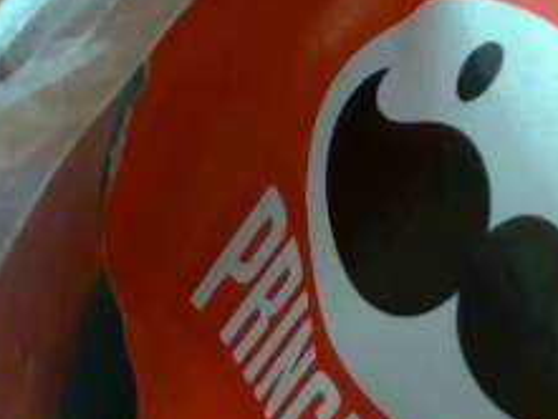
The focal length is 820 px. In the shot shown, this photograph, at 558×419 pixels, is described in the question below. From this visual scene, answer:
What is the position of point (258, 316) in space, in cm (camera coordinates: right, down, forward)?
(-0.2, 1.1, 8.5)

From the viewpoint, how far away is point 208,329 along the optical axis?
89 mm

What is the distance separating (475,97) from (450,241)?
1.3 cm

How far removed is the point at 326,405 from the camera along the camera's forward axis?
0.251 ft

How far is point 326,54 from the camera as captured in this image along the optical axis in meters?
0.086

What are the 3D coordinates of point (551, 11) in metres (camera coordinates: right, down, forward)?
(0.024, -0.017, 0.071)

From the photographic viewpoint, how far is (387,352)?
0.241ft

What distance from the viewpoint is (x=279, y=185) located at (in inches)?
3.42

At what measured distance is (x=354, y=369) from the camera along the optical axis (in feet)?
0.247

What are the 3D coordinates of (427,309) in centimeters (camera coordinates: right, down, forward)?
(1.3, 0.9, 7.2)

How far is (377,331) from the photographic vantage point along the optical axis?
75 mm

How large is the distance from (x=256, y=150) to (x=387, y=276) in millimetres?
23

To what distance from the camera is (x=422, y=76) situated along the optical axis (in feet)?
0.253

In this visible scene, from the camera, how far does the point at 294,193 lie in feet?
0.280

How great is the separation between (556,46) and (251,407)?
4.5 cm

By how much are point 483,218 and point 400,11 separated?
2.4 centimetres
